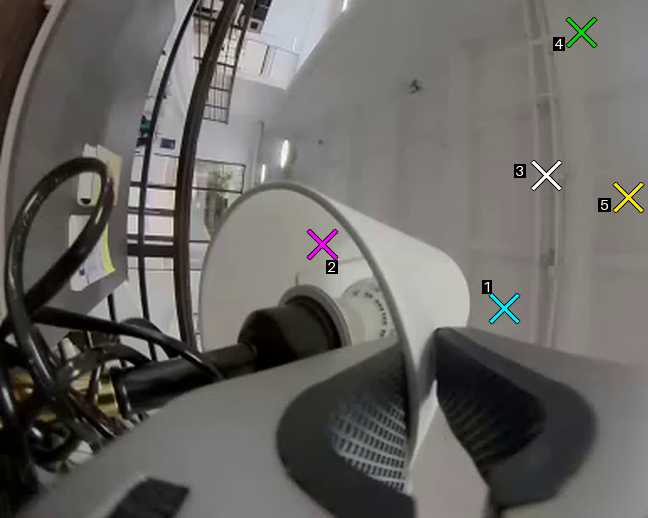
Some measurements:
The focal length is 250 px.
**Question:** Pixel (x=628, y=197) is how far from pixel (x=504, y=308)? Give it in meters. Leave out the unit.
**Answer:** 1.63

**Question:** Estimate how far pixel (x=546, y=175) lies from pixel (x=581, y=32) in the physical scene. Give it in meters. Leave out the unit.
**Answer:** 1.50

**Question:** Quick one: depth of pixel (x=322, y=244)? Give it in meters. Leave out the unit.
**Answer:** 0.16

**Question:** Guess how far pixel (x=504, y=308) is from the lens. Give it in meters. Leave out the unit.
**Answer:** 2.22

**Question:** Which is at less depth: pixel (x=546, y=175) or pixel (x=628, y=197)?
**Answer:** pixel (x=628, y=197)

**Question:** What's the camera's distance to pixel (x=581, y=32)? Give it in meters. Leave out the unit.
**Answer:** 0.90

